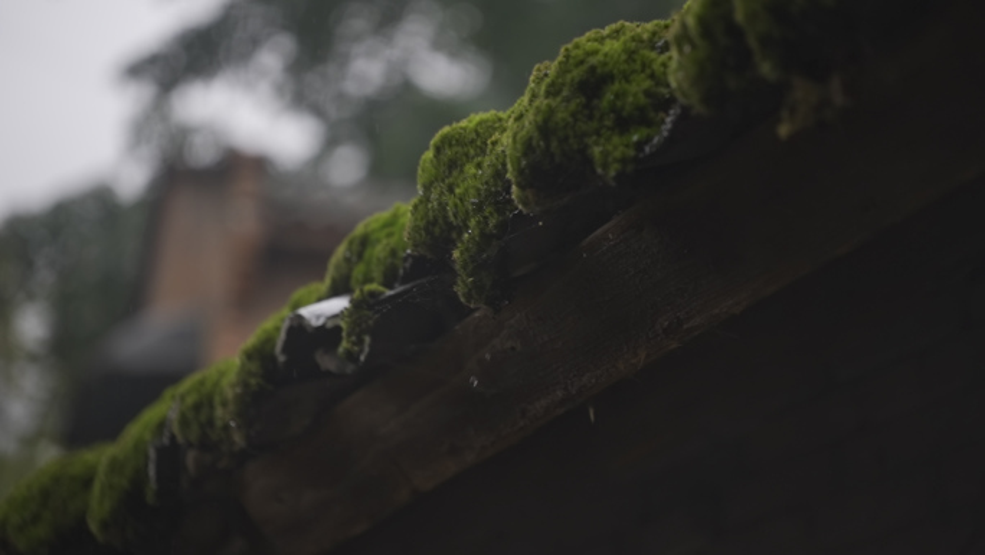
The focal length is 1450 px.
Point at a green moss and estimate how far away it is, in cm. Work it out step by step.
Location: (465, 203)
Edge pixels: (464, 302), (467, 118)
Size in the image = √((467 - 464)² + (302 - 118)²) = 184 px
True size ≈ 14.0 cm
Depth = focal length × true size / size in the image = 1450 × 14.0 / 184 = 110.3 cm
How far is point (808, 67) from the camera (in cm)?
92.8
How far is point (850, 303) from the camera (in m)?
1.207
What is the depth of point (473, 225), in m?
1.085
